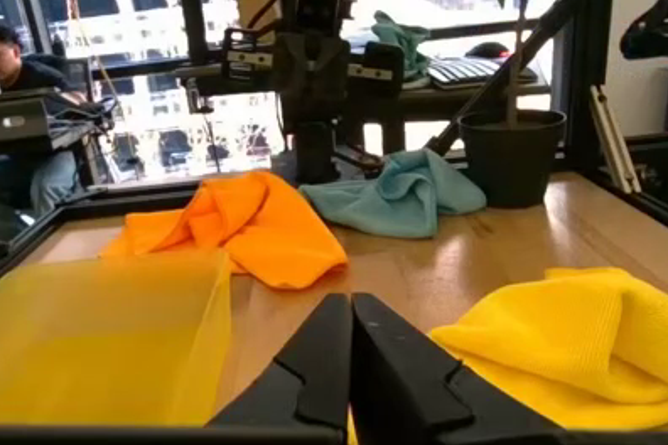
Carrying the yellow towel at (619, 344) to the tray at (44, 363) means a horizontal move to the left in the frame.
Gripper direction (vertical, image) to get closer to the tray at (44, 363): down.
